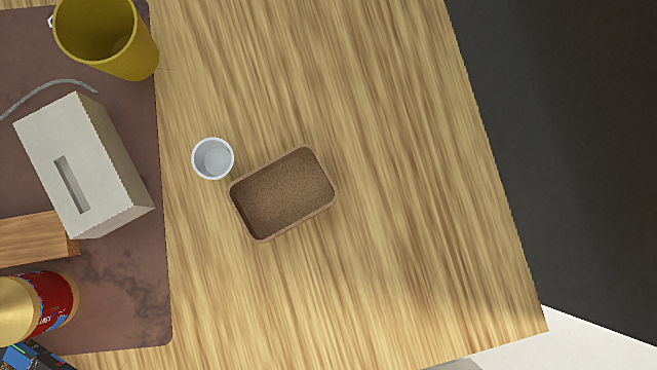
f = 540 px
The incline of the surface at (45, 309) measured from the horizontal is 90 deg.
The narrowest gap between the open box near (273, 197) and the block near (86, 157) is 4 inches.
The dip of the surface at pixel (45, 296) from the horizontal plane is 90 deg.
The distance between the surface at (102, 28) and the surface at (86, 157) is 6 inches.
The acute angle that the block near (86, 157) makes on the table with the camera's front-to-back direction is 27 deg.
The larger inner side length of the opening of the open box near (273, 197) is 4 inches.
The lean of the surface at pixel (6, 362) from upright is 70 deg.
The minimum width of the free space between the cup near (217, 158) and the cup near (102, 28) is 4 inches.
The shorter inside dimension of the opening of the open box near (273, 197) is 3 inches.
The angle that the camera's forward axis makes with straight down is 4 deg.
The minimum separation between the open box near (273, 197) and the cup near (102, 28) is 6 inches.
